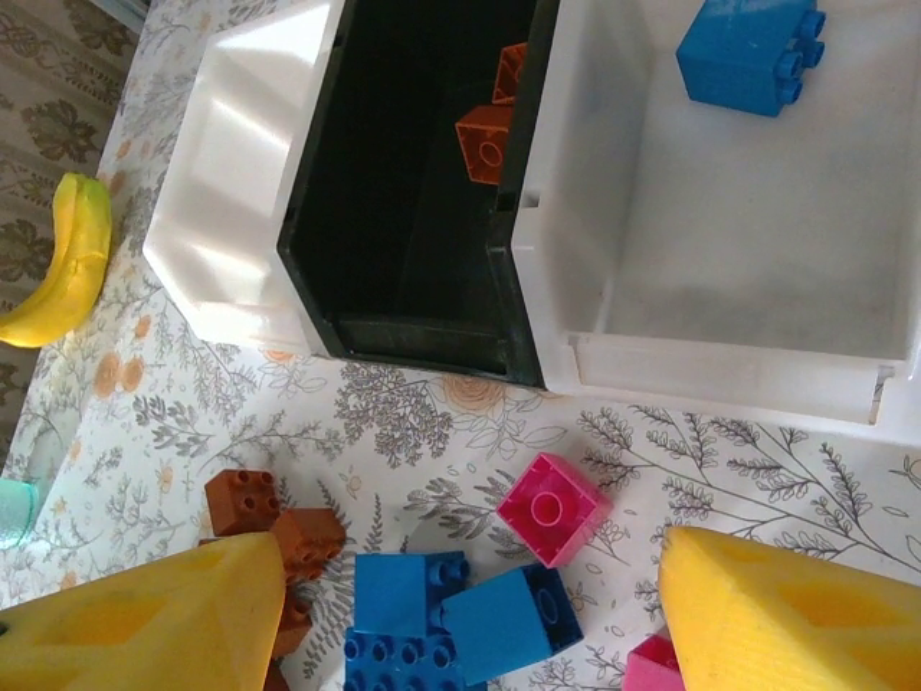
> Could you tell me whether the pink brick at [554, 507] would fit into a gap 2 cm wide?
no
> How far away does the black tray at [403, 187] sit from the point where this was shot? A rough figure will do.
30 cm
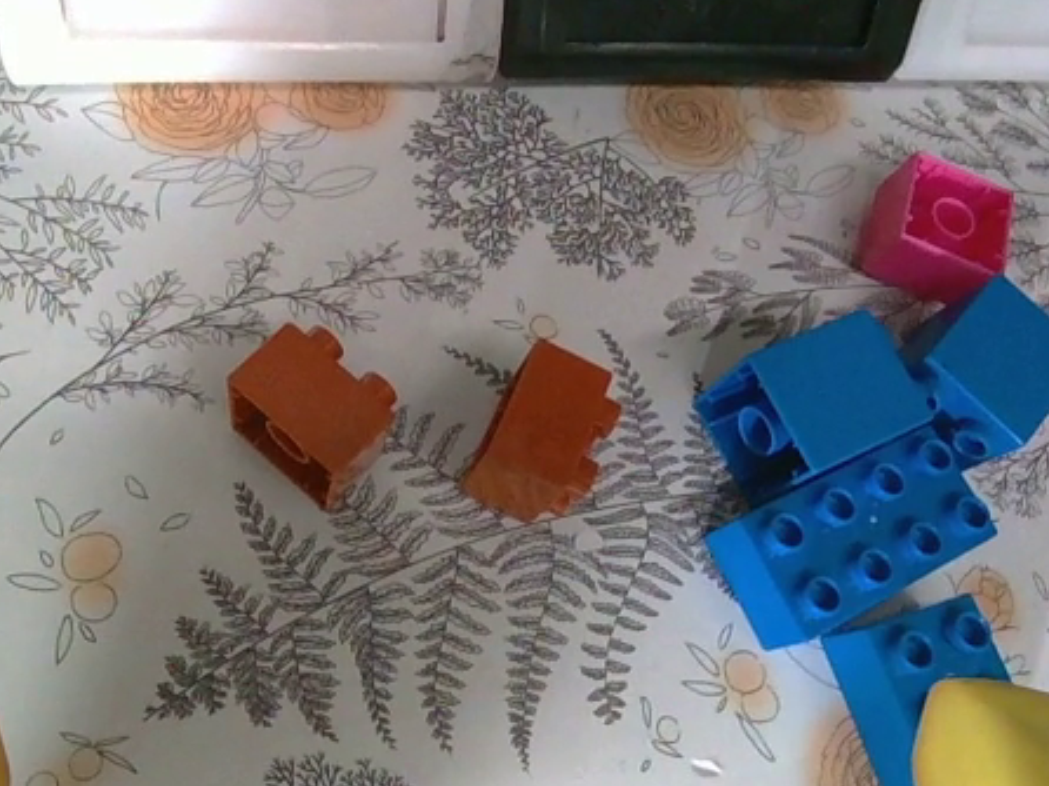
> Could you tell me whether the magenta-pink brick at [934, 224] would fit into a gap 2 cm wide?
no
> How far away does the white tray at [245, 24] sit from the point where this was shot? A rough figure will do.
22 cm
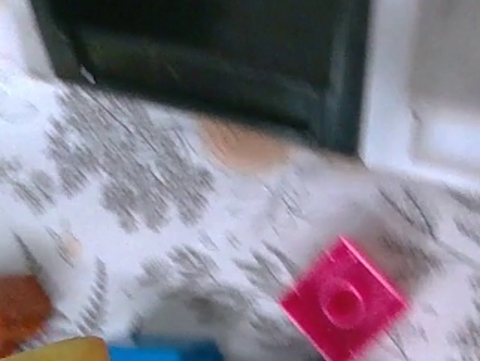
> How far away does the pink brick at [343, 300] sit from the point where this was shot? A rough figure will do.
19 cm
